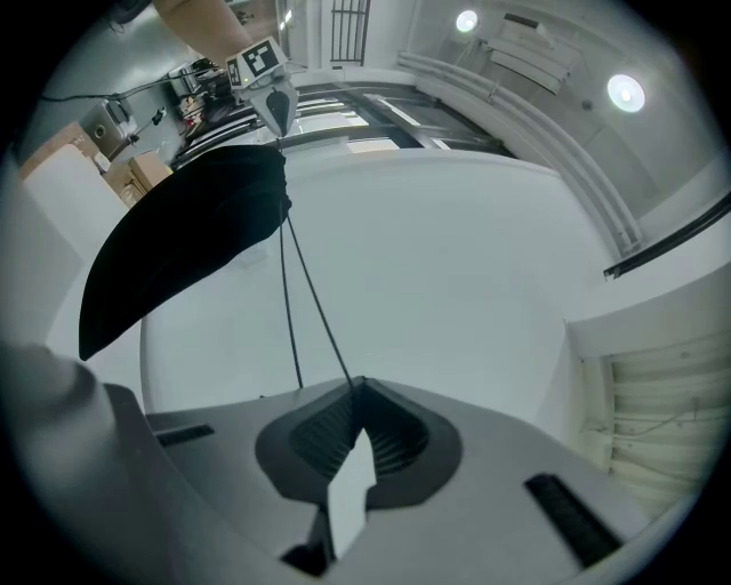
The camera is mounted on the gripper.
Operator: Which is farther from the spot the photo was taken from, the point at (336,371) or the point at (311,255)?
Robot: the point at (311,255)
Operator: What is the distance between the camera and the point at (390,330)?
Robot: around 48.1 cm
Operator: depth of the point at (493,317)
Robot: around 52.6 cm
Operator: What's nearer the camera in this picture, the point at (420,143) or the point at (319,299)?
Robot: the point at (319,299)
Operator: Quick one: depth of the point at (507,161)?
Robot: around 95.2 cm
